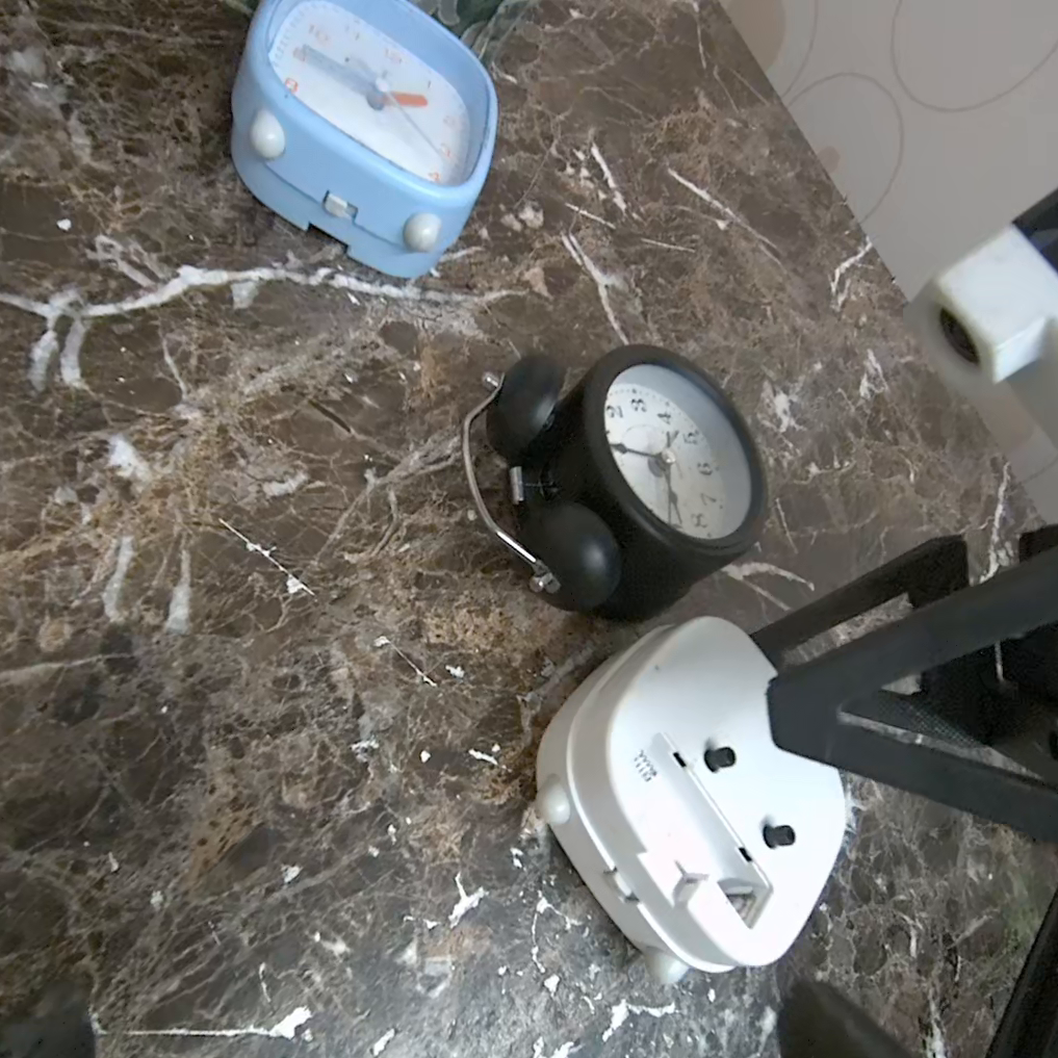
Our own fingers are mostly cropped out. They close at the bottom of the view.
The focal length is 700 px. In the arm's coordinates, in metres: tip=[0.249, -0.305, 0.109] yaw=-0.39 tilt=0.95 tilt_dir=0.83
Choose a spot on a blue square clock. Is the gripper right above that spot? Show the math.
Blue square clock: pixel (366, 129)
Going straight down, the gripper lands at: (265, 983)
Error right in the image ≈ 0.002 m
Error up in the image ≈ 0.251 m
Image right, in the arm's axes = (cos(yaw), sin(yaw)) = (cos(-0.39), sin(-0.39)) = (0.925, -0.380)
Image up, in the arm's axes = (-sin(yaw), cos(yaw)) = (0.380, 0.925)
Move = error right × image right + error up × image up = 0.002 × (0.925, -0.380) + 0.251 × (0.380, 0.925) = (0.097, 0.231) m
New position = tip + move = (0.249, -0.305) + (0.097, 0.231) = (0.346, -0.074) m
Length of the move = √(0.097² + 0.231²) = 0.251 m
Lined up (within 0.02 m)? 0.251 ≥ 0.02, so no
